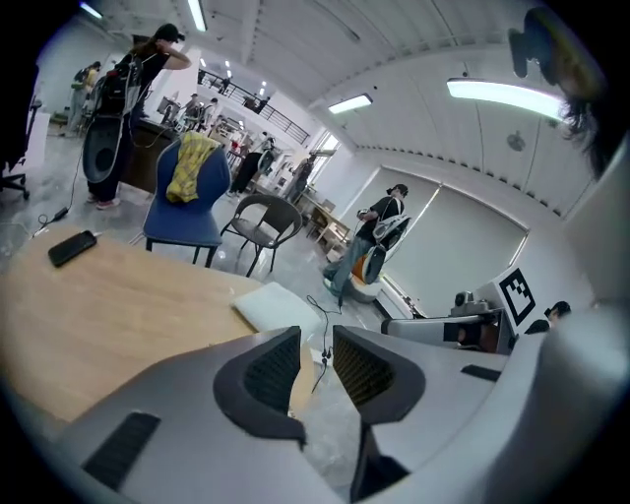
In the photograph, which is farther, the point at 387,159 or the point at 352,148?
the point at 352,148

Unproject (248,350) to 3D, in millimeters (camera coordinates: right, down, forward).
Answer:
(-37, 54, 70)

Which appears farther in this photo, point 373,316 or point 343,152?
point 343,152

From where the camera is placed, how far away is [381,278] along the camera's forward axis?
7.976 feet

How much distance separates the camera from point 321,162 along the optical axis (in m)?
4.711

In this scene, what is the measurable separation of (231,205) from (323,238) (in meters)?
2.064

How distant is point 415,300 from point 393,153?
311.8 cm

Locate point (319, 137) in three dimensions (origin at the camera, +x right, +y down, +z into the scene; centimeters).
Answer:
(15.8, -433.9, 473.5)

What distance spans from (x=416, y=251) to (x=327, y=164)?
3.992 m

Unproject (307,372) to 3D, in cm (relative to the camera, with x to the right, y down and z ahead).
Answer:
(-2.3, 35.6, 37.8)

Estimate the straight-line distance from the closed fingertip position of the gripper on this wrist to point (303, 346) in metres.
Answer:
0.439

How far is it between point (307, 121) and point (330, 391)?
6.605 m

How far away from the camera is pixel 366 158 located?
3.508 metres

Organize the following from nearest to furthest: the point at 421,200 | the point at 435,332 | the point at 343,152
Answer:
1. the point at 435,332
2. the point at 421,200
3. the point at 343,152

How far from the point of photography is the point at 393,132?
7.226ft

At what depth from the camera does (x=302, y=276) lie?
1831mm

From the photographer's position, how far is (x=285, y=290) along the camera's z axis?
53.2 centimetres

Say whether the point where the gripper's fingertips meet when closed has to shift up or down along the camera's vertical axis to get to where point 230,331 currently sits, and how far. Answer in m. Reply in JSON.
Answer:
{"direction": "down", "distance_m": 0.159}

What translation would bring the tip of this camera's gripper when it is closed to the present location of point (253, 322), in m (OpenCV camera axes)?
(-0.189, 0.148, 0.289)

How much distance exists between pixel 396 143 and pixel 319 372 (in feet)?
12.666

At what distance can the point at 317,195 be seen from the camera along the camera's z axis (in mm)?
4232

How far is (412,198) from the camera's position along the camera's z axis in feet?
8.152

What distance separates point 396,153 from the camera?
272.4 cm

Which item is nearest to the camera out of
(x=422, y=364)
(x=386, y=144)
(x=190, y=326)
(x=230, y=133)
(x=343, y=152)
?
(x=422, y=364)

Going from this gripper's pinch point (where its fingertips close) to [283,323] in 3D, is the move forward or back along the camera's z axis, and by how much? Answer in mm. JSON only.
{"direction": "forward", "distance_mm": 299}

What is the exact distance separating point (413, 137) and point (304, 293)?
10.262 ft

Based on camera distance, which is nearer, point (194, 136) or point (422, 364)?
point (422, 364)
